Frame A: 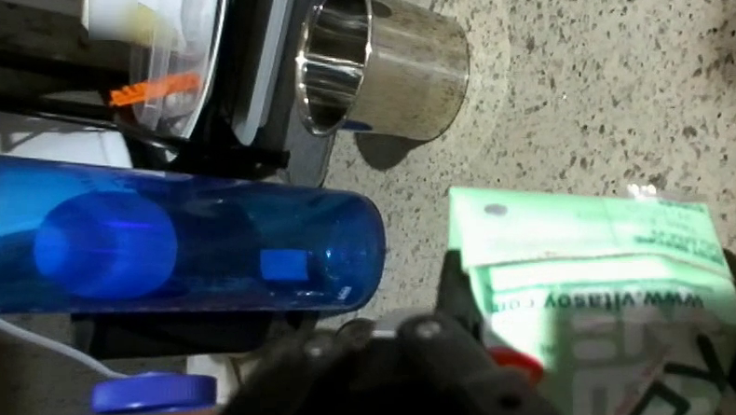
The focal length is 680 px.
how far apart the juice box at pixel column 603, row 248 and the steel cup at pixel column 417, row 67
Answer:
Approx. 11.0 in.
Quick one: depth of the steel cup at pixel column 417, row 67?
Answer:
Approx. 16.0 in.
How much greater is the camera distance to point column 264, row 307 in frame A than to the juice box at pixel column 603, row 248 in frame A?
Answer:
Approx. 13.0 in.
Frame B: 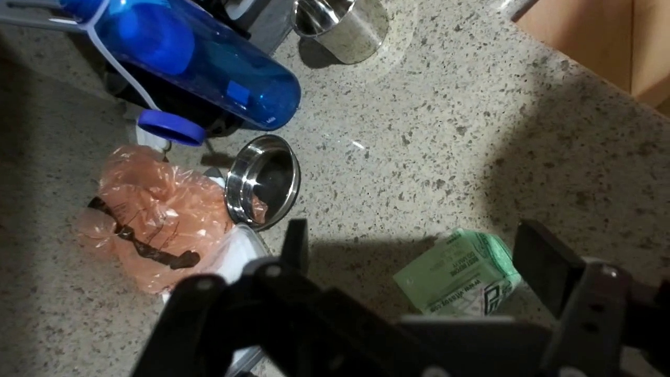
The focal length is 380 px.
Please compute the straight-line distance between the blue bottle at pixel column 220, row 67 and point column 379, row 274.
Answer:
Approx. 11.3 in.
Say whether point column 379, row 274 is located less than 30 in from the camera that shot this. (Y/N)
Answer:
Y.
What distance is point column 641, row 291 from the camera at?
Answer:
Approx. 4.4 in.
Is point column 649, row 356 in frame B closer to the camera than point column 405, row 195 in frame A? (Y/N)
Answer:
Y.
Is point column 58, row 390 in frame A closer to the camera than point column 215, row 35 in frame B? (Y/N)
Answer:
N.
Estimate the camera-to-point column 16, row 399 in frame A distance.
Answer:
Approx. 31.2 in.
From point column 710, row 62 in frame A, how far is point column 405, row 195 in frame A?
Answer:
Approx. 9.1 in.
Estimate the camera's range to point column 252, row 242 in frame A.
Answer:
Approx. 17.8 in.
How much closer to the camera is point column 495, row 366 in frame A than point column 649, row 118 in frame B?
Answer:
7.8 in.
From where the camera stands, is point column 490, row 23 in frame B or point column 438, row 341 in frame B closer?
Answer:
Point column 438, row 341 in frame B.
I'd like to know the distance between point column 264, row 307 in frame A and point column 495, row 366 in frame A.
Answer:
Approx. 15.0 in.
